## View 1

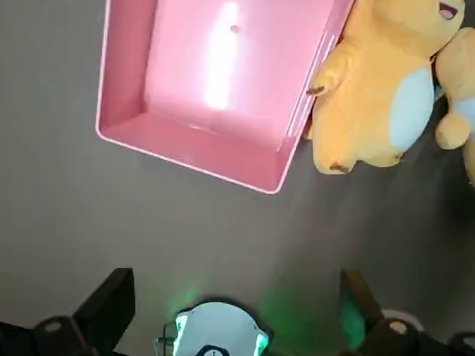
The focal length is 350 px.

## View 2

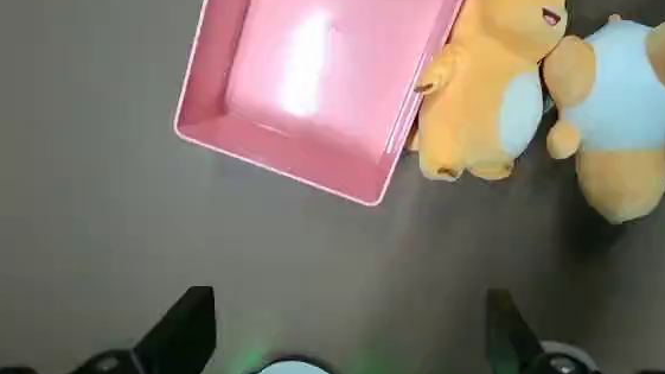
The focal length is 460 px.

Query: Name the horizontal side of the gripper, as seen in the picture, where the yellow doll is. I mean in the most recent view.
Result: Right
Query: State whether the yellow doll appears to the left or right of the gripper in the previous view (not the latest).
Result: Right
